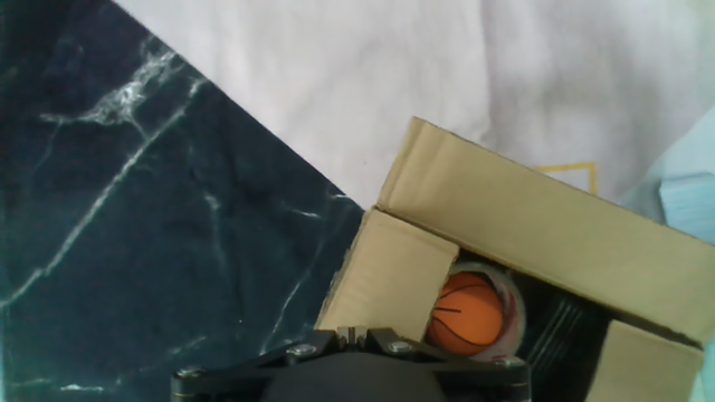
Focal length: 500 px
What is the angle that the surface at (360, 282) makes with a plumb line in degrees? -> 82°
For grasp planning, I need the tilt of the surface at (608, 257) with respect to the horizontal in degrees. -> 30°
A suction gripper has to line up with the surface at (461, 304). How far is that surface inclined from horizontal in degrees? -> 9°
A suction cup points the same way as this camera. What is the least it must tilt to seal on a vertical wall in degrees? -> 89°
